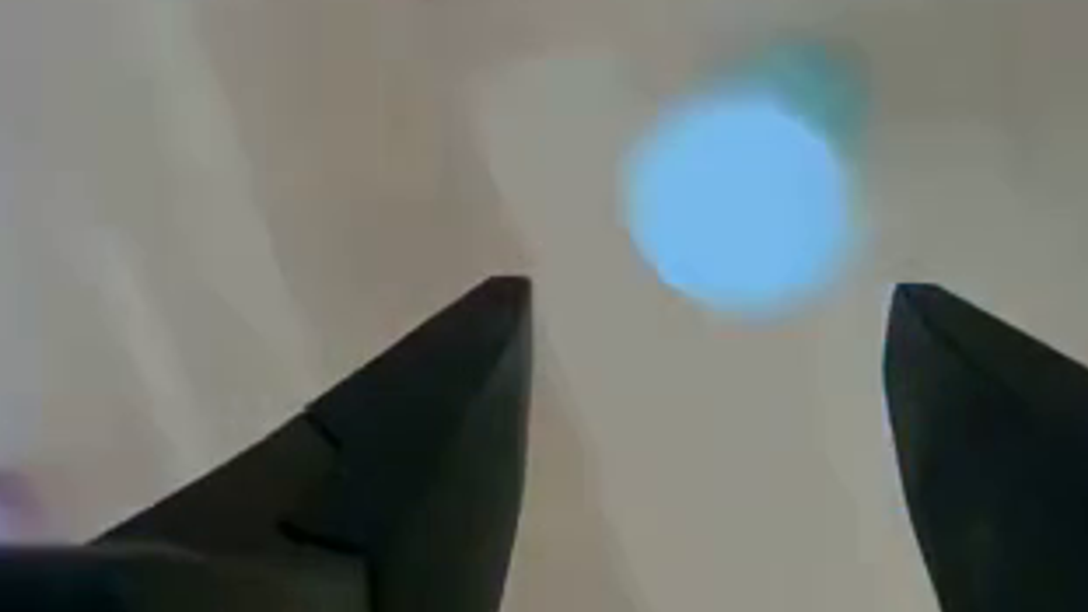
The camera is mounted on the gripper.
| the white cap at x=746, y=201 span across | 3 cm |
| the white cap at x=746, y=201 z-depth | 13 cm |
